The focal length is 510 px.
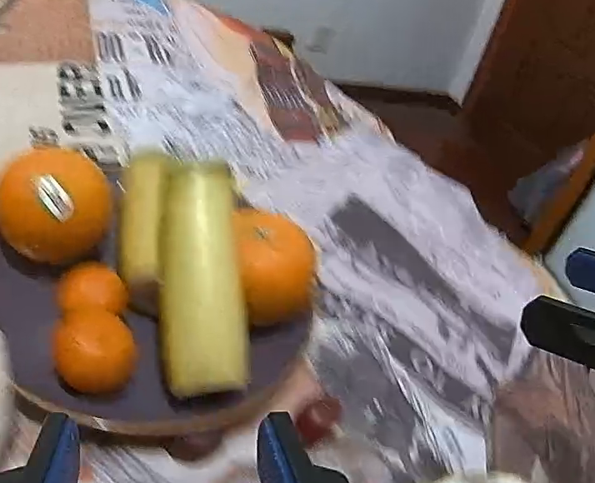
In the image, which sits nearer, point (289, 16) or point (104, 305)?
point (104, 305)

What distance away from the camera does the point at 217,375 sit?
204mm

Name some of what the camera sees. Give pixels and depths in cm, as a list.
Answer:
- printed newspaper-pattern cloth (379, 261): 35.1 cm
- dark round plate (21, 302): 23.1 cm
- sticker (52, 206): 22.9 cm

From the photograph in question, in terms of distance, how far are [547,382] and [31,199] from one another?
35.7 cm

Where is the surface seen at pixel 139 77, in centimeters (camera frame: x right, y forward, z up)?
(-15.4, 49.2, 17.3)

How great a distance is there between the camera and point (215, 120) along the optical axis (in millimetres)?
448

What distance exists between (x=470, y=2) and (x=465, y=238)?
2069mm

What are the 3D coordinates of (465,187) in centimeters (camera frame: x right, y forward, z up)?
(64.9, 188.7, 21.2)

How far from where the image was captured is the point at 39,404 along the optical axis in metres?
0.182

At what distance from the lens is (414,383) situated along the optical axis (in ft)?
0.896

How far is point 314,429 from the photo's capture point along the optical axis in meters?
0.220

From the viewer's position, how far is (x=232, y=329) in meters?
0.212

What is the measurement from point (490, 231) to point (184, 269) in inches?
14.24

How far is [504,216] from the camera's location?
1.824 metres

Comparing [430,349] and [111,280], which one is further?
[430,349]

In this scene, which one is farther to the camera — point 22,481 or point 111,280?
point 111,280

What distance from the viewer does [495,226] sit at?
68.67 inches

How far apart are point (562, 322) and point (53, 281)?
0.242 metres
